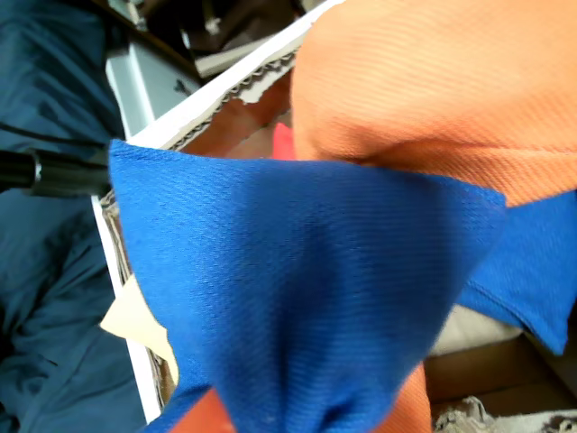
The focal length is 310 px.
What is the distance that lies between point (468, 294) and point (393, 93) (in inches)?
4.00

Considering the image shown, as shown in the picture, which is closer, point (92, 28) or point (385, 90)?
point (385, 90)

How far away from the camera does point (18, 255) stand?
350mm

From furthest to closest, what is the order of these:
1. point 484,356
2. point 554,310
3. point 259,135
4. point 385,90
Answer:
point 259,135 → point 484,356 → point 554,310 → point 385,90

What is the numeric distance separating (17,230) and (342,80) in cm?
43.3

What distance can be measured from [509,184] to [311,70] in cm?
5.1

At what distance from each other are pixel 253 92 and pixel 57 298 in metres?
0.400

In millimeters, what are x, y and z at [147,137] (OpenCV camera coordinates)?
(-104, -63, 235)

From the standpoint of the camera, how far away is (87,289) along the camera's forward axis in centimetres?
40.2

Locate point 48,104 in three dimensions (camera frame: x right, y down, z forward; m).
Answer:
(-0.335, -0.165, 0.437)

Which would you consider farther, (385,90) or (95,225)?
(95,225)

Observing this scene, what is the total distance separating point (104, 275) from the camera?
41.8 centimetres

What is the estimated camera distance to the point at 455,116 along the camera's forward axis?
0.054m

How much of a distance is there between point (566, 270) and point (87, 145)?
0.536 meters

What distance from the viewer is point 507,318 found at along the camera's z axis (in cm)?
12.4

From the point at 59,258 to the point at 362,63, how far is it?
0.439 meters

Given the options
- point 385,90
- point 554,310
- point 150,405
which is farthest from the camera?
point 150,405

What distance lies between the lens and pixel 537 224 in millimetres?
102

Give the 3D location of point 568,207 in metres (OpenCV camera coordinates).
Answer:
(0.091, -0.005, 0.100)

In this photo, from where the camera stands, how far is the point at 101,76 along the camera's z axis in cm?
52.2

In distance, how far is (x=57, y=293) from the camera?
0.388 meters

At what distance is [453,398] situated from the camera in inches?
4.96
